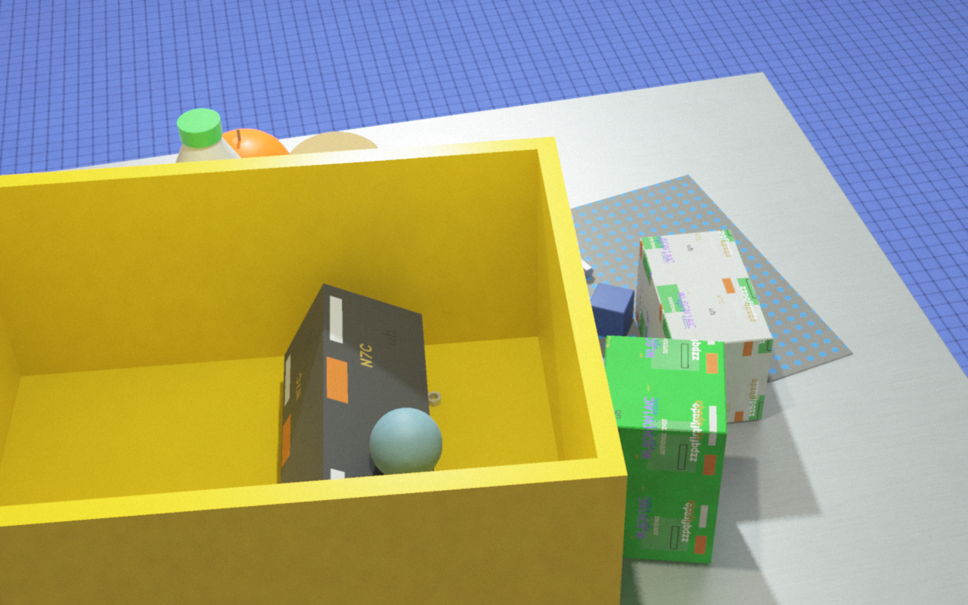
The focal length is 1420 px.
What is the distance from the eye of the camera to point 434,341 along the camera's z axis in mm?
1036

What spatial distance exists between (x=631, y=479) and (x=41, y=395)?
436mm

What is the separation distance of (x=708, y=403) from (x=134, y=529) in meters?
0.330

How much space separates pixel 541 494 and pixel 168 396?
1.249 ft

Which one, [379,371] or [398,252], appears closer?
[379,371]

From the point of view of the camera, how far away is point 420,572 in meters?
0.754

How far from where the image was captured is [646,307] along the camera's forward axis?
1.006 metres

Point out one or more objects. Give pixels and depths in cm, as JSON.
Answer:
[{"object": "cube", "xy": [612, 309], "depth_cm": 102.5}, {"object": "nut", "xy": [434, 395], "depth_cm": 99.5}]

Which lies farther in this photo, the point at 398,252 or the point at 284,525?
the point at 398,252

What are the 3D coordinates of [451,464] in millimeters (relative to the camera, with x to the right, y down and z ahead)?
(-22, 108, 949)

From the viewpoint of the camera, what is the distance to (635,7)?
2785mm

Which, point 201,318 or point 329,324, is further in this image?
point 201,318

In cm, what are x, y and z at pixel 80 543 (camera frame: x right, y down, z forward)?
(-20.3, 12.1, 71.6)

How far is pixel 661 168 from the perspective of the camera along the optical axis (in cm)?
120.0

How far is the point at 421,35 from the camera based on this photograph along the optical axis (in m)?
2.730

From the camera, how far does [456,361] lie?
40.30 inches

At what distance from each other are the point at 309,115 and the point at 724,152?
143.0 centimetres

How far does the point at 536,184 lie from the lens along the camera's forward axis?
0.950m
